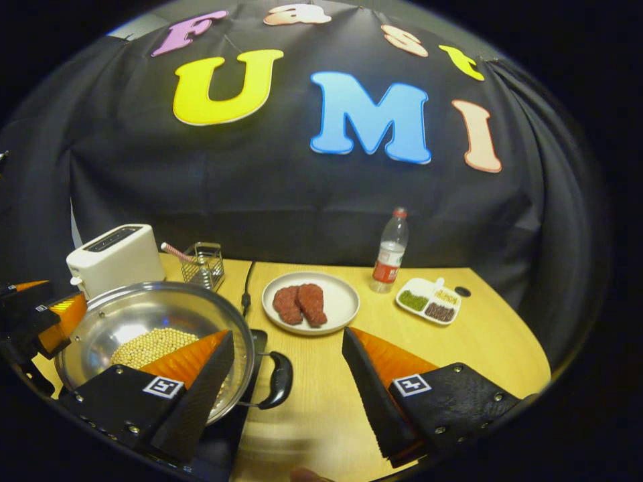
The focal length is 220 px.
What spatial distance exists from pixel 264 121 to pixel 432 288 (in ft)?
2.172

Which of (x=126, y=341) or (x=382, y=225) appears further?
(x=382, y=225)

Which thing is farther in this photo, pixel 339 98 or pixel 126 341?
pixel 339 98

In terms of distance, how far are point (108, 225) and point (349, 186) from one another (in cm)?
77.2

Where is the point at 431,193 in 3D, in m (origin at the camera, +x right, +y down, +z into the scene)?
(0.328, -0.157, 0.559)

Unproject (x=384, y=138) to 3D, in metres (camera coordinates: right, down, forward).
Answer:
(0.183, -0.312, 0.506)

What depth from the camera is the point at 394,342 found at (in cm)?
35.2

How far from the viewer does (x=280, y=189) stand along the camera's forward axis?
1.774ft

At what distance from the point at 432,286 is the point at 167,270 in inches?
28.34

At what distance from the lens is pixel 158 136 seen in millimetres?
413

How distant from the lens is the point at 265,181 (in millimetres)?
530

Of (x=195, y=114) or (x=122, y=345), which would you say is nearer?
(x=122, y=345)

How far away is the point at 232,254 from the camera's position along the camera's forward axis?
60.2 centimetres

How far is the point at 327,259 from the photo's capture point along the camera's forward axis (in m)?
0.625

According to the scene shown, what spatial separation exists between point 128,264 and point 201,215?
298 mm

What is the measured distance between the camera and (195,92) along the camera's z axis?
38.3cm

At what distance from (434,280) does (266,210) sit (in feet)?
1.759

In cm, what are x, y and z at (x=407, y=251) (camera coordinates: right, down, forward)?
(26.5, 3.4, 61.9)

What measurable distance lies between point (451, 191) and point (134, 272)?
0.842m

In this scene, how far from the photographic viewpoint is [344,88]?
45.1 centimetres

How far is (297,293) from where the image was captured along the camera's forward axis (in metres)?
0.436
